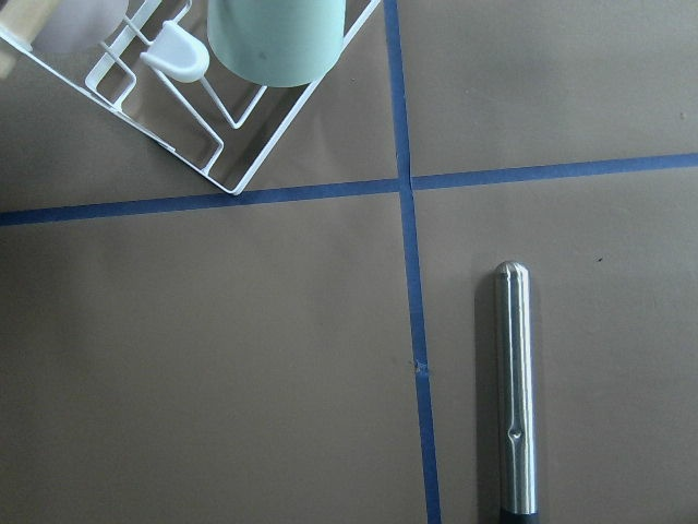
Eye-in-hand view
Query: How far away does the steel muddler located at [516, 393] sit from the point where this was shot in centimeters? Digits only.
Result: 35
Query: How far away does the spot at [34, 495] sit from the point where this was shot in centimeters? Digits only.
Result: 36
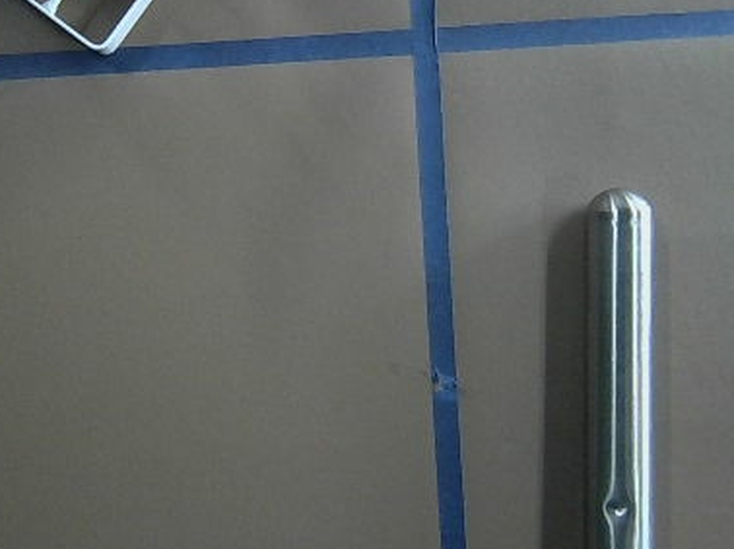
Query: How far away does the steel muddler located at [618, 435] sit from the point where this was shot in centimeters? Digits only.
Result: 35
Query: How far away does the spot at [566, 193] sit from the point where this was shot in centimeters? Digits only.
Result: 36
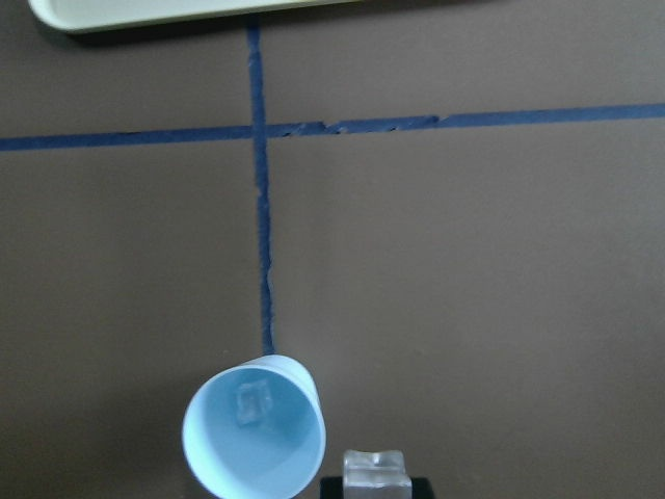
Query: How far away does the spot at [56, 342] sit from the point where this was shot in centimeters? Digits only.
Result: 35
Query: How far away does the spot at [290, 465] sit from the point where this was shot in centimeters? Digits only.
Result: 29
